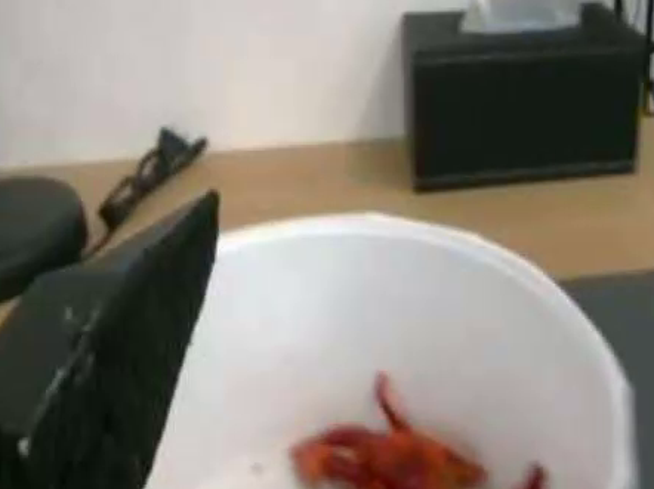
How far does the black tissue box extend at its longest?
A: 3.7 inches
B: 8.2 inches
B
Please tell me the depth of the black tissue box as seen from the camera.
A: 24.7 inches
B: 42.7 inches
A
